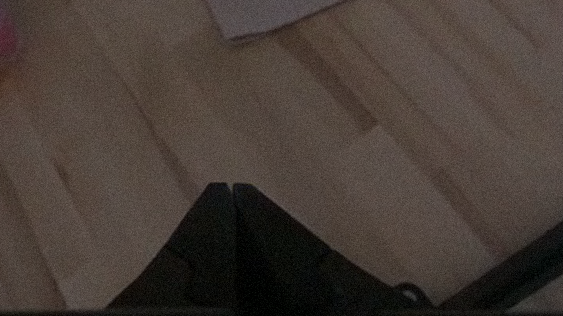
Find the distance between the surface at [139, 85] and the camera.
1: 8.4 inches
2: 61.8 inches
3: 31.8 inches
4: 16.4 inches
4
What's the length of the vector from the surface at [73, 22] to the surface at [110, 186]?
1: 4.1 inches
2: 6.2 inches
2
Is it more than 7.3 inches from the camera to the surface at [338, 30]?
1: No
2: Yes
2
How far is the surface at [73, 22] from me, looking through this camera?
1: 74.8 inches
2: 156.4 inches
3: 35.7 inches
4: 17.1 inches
4
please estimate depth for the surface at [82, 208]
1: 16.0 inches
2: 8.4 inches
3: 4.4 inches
1
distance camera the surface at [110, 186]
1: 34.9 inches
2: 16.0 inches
2
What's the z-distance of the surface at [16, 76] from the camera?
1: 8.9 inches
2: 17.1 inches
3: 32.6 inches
2
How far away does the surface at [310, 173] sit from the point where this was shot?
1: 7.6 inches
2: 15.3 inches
2
